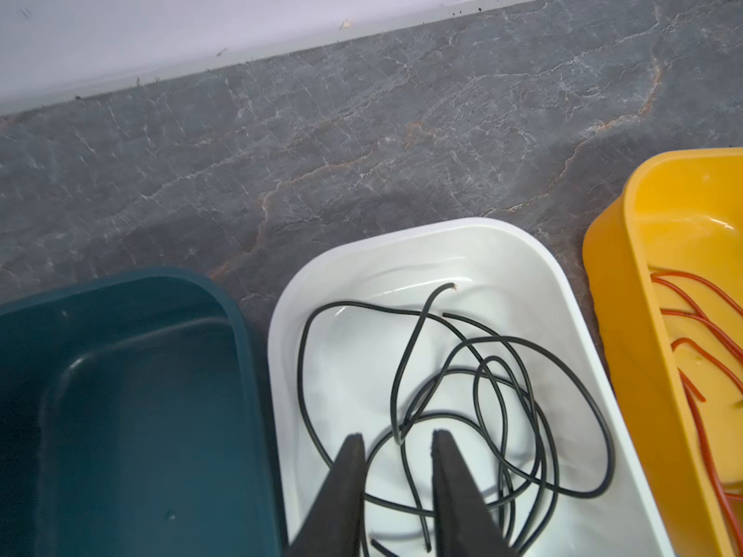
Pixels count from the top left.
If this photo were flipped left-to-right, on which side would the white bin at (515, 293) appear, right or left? Left.
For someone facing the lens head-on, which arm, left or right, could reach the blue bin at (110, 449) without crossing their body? Right.
